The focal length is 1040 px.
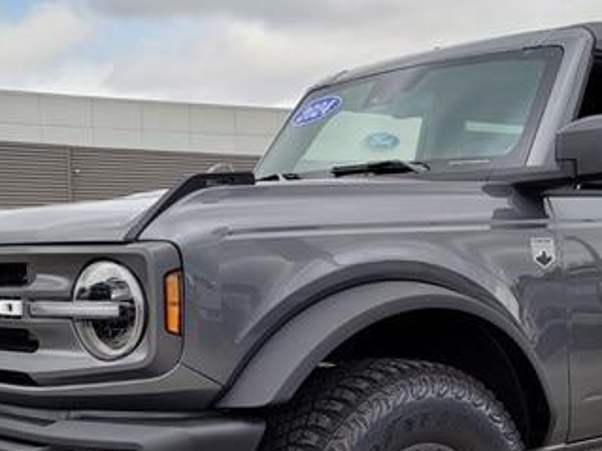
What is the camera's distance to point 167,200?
2599 mm

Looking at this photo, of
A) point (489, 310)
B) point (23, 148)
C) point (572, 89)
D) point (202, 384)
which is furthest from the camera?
point (23, 148)

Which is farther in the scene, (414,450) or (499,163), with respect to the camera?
(499,163)

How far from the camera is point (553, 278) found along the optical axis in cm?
314

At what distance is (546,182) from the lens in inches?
125

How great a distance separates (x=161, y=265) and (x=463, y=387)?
921mm

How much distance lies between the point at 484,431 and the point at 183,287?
0.94 m

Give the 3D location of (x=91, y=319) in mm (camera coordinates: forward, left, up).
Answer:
(2550, 498, -228)

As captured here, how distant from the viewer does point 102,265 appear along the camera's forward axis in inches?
101

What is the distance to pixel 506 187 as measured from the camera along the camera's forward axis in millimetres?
3192

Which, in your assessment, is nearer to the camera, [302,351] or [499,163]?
[302,351]

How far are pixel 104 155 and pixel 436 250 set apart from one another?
2570 centimetres

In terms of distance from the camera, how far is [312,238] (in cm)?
270

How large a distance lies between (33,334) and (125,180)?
84.8 feet

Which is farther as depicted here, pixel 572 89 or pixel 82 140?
pixel 82 140

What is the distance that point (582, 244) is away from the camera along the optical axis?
3.25m

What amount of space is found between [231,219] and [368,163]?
1.10 m

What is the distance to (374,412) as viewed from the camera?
2.64 metres

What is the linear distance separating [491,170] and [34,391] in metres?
1.55

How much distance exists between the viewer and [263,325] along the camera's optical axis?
8.42ft

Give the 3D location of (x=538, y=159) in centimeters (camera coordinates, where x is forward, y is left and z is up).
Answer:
(329, -76, 21)

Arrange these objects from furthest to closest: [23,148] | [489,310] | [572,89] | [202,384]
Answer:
1. [23,148]
2. [572,89]
3. [489,310]
4. [202,384]

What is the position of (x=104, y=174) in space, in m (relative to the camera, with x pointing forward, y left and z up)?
(27.88, 5.04, 1.29)
